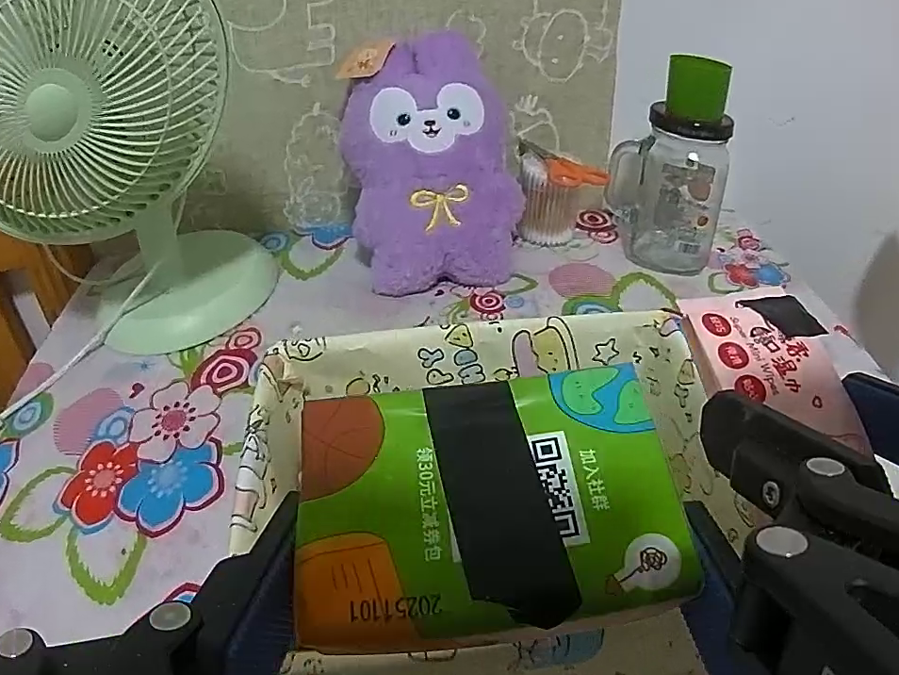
> Which is longer, physically speaking: the purple plush toy or the green lid?
The purple plush toy.
> Express, in the camera's frame, the shift needed to bring the green lid at (696, 80) to the location of the purple plush toy at (424, 126): left/right, up/down, forward/back. (Unit: cm)
Left by 21.2cm; down by 3.8cm; forward by 2.5cm.
> Seen from the camera, does the green desk fan have to move closer or farther to get over to the purple plush toy?
Farther.
> Going by the photo, to move the green lid to where the green desk fan is, would you go right or left?
Left.
